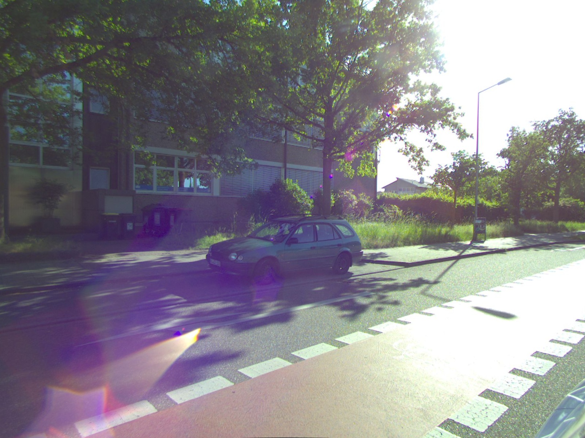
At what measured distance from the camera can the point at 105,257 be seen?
970 centimetres

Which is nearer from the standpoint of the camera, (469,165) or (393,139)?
(393,139)

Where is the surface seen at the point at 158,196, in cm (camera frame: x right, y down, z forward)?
(-728, -117, 1958)

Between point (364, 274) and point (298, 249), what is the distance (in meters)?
2.23

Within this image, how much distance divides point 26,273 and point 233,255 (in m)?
4.24

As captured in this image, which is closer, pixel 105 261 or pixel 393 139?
pixel 105 261

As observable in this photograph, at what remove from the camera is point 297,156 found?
85.4ft

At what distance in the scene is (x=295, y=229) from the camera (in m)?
8.49

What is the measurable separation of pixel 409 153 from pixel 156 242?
13185 mm

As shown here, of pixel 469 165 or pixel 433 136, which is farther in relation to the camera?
pixel 469 165

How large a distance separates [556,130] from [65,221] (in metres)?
45.3

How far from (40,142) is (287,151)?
14.3 m

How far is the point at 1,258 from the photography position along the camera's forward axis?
8318 mm

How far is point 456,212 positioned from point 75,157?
26.2 m

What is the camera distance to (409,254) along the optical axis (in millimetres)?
12705

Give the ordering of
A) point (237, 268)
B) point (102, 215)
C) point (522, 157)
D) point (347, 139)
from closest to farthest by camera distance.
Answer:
point (237, 268)
point (102, 215)
point (347, 139)
point (522, 157)

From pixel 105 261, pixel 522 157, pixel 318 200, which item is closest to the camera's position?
pixel 105 261

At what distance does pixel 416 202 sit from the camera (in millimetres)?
28882

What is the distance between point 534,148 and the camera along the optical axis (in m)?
30.7

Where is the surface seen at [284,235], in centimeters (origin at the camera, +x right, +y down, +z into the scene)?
(-18, 37, 849)

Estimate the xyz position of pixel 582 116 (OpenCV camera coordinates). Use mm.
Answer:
(29191, -9960, 36817)

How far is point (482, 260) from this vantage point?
12259mm

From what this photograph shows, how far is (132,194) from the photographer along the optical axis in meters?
18.7
